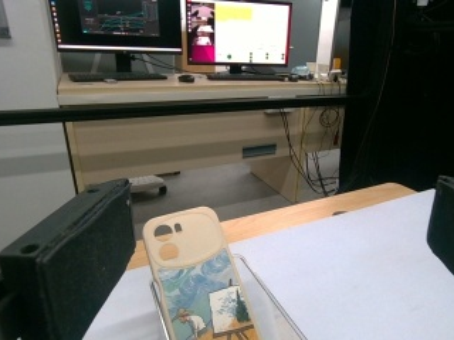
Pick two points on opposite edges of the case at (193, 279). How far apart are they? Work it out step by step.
True size ≈ 8.5 cm
Edges: (151, 291), (236, 268)
Apparent size = √((236 − 151)² + (291 − 268)²) = 88 px
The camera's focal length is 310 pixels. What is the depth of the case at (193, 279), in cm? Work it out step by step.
Depth = focal length × true size ÷ apparent size = 310 × 8.5 ÷ 88 = 29.9 cm
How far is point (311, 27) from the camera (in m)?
3.464
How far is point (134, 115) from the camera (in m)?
1.037
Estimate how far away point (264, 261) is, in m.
0.445
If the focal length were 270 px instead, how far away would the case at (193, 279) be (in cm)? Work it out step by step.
Depth = focal length × true size ÷ apparent size = 270 × 8.5 ÷ 88 = 26.1 cm
